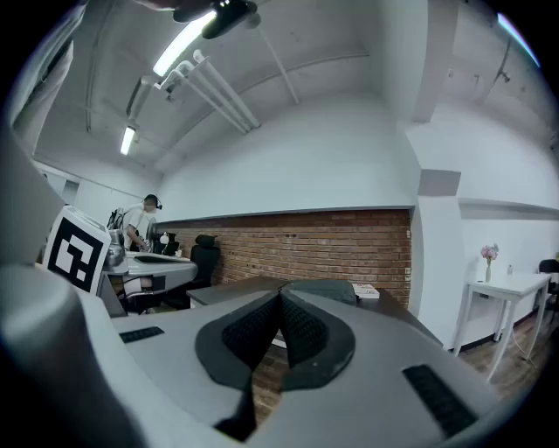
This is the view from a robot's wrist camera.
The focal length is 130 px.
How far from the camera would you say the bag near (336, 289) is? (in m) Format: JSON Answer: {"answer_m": 0.56}
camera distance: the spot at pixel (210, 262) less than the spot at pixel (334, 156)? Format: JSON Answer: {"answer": false}
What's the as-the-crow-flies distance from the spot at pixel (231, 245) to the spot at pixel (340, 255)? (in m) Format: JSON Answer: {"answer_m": 1.24}
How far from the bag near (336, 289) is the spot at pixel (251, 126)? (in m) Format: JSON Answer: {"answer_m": 2.21}
